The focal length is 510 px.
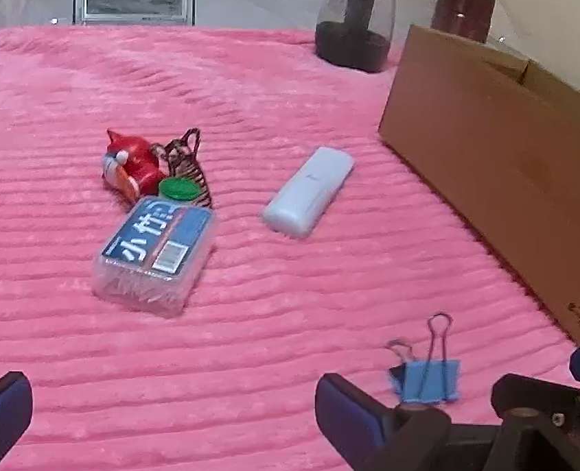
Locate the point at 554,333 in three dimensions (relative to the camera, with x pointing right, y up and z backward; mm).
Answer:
(209, -71, -353)

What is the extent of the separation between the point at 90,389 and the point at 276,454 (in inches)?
3.88

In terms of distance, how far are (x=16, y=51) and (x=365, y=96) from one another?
19.14 inches

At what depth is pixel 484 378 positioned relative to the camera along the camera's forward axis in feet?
0.993

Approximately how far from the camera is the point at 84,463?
201mm

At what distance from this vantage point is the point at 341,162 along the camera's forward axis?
479mm

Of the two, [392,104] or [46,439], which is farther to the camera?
[392,104]

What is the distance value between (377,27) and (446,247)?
505 millimetres

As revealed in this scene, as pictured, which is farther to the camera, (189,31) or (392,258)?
(189,31)

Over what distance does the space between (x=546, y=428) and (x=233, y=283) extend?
257 mm

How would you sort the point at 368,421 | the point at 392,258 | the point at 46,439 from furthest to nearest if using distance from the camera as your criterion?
the point at 392,258, the point at 46,439, the point at 368,421

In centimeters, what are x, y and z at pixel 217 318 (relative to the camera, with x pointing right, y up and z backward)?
(-4.2, -4.9, -29.9)

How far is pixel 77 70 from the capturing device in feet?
1.877

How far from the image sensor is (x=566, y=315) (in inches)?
13.78

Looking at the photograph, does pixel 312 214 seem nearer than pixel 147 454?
No

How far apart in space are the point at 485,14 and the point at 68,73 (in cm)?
74.2

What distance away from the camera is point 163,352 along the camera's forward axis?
268mm

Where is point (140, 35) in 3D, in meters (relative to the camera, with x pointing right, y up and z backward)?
(-0.215, 0.307, -0.712)

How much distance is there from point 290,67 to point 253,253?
0.427m

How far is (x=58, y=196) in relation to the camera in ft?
1.203

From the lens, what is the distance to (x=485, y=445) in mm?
87

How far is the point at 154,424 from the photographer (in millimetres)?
229

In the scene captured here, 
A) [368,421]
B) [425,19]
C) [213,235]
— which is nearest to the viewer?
[368,421]
